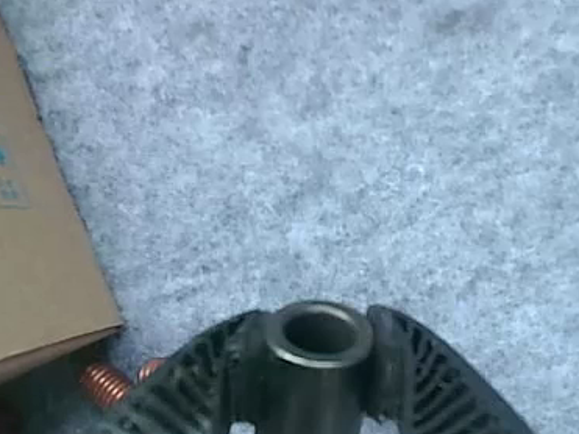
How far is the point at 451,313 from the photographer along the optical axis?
6.33 inches

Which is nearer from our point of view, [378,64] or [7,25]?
[378,64]

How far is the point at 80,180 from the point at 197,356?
0.094 meters

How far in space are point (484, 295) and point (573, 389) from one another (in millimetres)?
28

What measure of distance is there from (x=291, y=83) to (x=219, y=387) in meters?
0.089

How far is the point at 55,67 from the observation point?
191 mm

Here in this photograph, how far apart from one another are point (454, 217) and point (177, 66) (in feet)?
0.261

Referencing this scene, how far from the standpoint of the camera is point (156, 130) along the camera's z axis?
18.3 cm

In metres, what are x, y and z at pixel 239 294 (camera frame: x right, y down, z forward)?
(-0.012, 0.019, 0.176)

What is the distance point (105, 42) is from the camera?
187 millimetres

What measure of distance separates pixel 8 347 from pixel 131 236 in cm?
4.7

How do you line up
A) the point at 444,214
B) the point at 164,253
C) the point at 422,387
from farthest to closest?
1. the point at 164,253
2. the point at 444,214
3. the point at 422,387

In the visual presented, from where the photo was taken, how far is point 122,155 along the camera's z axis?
18.6 cm

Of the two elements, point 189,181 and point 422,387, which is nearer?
point 422,387

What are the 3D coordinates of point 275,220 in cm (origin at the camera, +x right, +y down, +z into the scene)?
(-0.3, 0.1, 17.3)

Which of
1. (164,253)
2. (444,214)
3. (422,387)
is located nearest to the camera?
(422,387)

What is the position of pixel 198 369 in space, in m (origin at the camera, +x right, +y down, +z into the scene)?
(-0.013, 0.023, 0.108)

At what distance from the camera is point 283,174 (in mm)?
173

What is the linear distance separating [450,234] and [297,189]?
0.127 ft

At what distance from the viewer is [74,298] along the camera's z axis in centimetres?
17.1

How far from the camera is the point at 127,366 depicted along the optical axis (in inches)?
7.31

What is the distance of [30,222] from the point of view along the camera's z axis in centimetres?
16.7

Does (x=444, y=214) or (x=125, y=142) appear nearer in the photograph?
(x=444, y=214)
